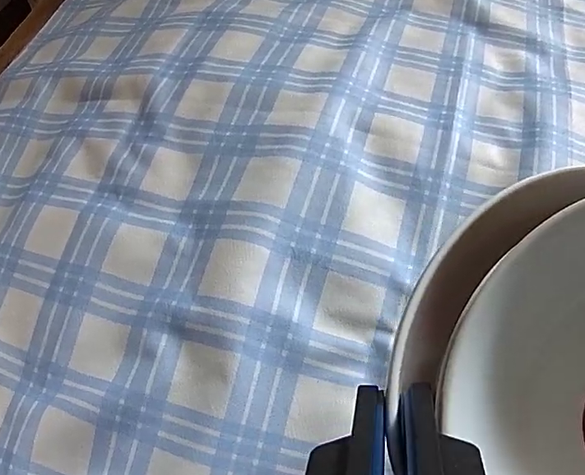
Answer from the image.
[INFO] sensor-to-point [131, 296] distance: 23.9 cm
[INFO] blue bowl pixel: not in this picture
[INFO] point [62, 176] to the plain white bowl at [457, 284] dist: 24.8 cm
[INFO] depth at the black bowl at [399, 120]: no black bowl in view
